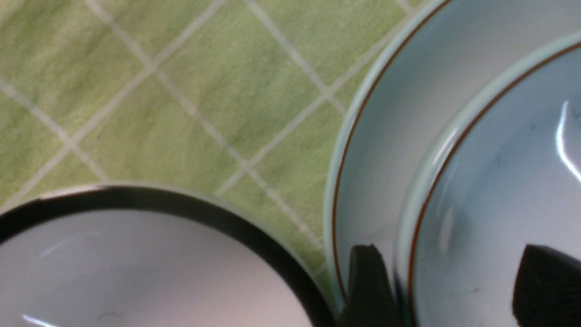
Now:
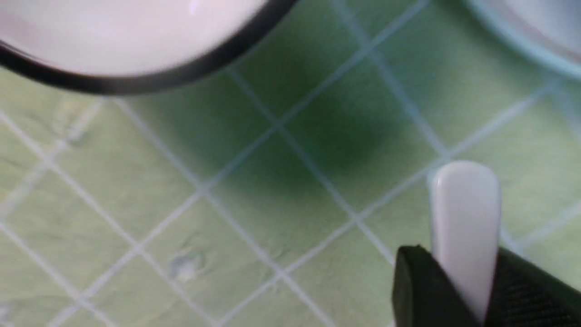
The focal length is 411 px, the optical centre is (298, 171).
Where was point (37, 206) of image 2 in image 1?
out of view
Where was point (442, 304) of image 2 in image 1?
on the gripper
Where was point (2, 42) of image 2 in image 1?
out of view
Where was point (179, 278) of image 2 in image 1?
out of view
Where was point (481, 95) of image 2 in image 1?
out of view
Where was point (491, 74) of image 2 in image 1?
out of view
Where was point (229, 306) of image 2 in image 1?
out of view
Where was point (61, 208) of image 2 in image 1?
out of view
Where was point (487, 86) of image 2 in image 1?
out of view
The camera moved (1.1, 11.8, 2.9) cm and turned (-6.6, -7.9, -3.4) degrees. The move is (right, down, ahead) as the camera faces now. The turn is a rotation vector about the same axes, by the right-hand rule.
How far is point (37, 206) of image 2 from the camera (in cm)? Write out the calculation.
Same point in image 1: out of view, so can't triangulate
Depth by eye: about 17.5 cm
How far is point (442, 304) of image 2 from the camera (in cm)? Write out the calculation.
Same point in image 1: it moves with the camera, so can't triangulate
Depth by eye: about 8.5 cm
